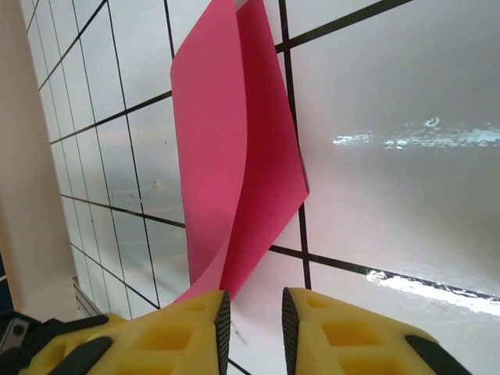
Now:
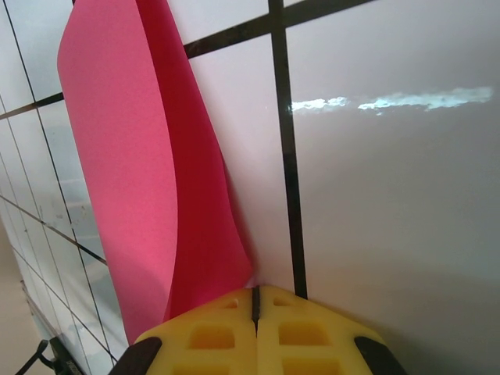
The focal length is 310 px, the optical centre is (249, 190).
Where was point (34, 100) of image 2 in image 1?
[125, 108]
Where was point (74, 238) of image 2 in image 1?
[141, 211]
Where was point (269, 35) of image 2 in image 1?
[284, 53]
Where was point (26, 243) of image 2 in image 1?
[89, 233]
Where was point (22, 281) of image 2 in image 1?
[74, 277]
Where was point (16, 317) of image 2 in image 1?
[66, 309]
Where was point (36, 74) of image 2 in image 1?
[131, 89]
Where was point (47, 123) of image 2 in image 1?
[133, 123]
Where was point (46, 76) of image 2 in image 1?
[139, 90]
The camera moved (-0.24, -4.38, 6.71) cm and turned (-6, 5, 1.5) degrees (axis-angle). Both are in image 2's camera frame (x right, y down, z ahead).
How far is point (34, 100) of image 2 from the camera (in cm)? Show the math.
Match in image 1: (125, 108)
Lens distortion: small
Corrected for the turn = (125, 108) rotated by (6, -5, -1.5) degrees = (85, 72)
Disparity in x = 85 − 34 = 51 px
Pixels from centre = 85 − 249 = -164 px
Depth = (focal length × move right − pixels from centre × move ahead) ÷ disparity = (310 × (-0.24) − (-164) × 6.71) ÷ 51 = (-74.4 − (-1100.44)) ÷ 51 = 1026.04 ÷ 51 = 20.1 cm
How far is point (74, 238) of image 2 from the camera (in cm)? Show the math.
Match in image 1: (141, 211)
Lens distortion: small
Corrected for the turn = (141, 211) rotated by (6, -5, -1.5) degrees = (110, 182)
Disparity in y = 182 − 238 = -56 px
Pixels from centre = 182 − 190 = -8 px
Depth = (focal length × move down − pixels from centre × move ahead) ÷ disparity = (310 × (-4.38) − (-8) × 6.71) ÷ (-56) = (-1357.8 − (-53.68)) ÷ (-56) = -1304.12 ÷ (-56) = 23.3 cm
